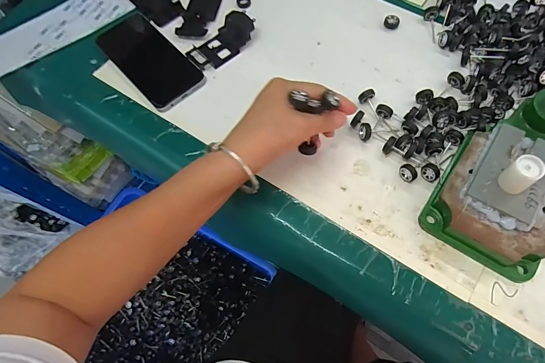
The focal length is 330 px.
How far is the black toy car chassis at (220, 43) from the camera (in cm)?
43.7
